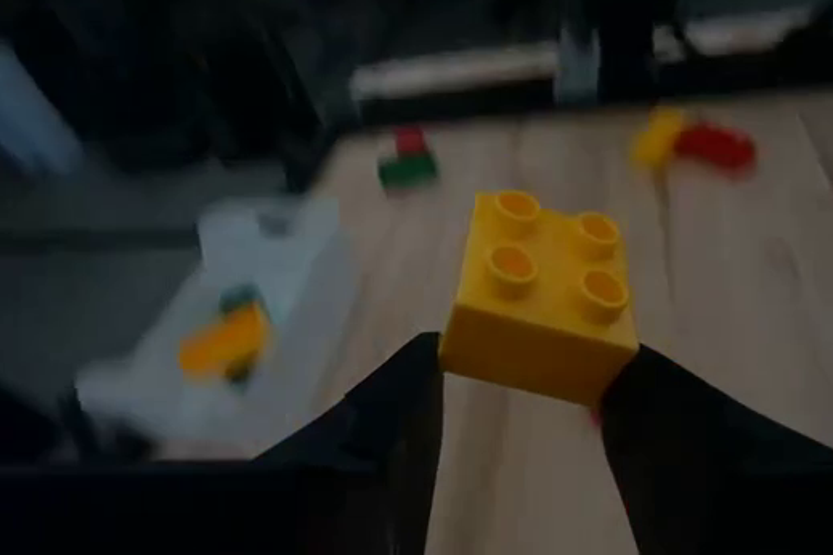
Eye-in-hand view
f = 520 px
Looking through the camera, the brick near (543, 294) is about 87 mm away.
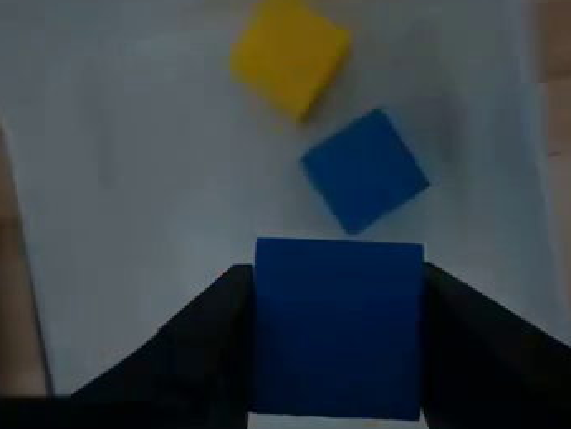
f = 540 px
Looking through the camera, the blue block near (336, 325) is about 92 mm away.
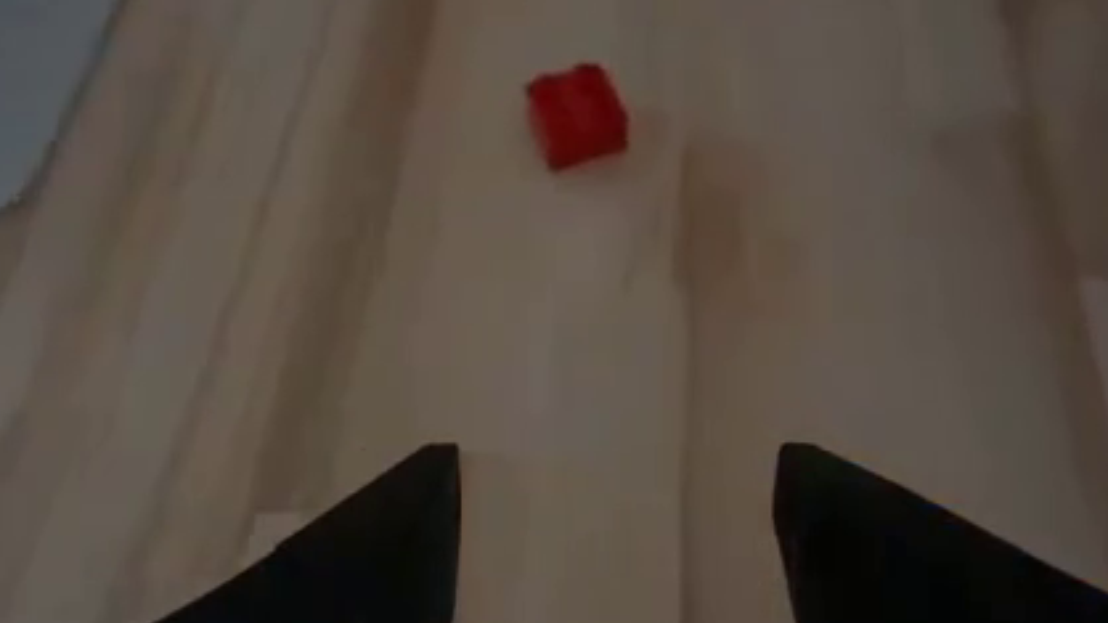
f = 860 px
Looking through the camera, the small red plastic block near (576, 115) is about 325 mm away.
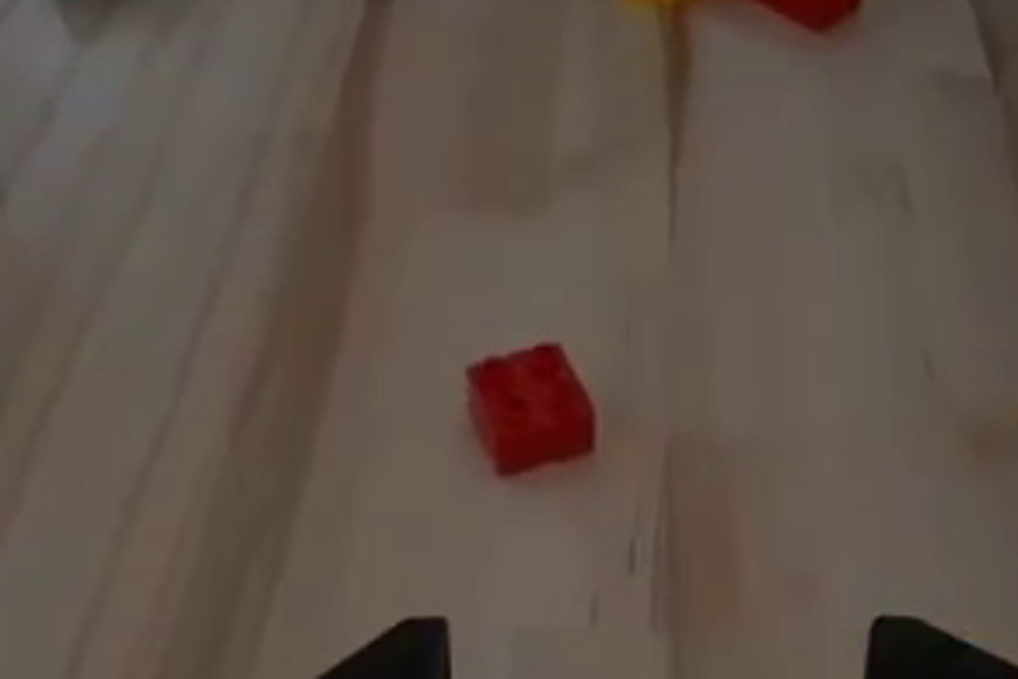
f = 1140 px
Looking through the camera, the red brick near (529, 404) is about 345 mm away.
